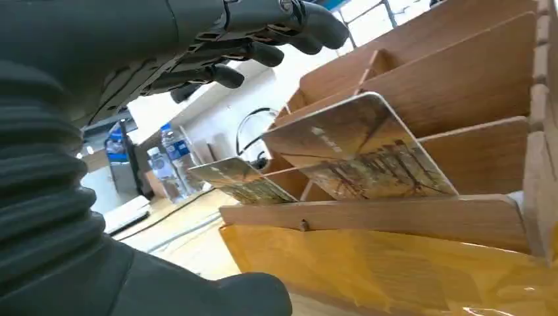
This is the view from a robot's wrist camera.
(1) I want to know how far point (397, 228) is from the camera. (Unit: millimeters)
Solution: ~120 mm
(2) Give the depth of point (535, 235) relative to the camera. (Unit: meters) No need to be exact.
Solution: ~0.09 m
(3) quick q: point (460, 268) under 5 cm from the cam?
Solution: nope
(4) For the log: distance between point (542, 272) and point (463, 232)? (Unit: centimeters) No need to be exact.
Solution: ~2 cm
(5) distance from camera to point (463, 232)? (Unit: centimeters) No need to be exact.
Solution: ~10 cm
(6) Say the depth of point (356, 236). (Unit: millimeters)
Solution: ~136 mm
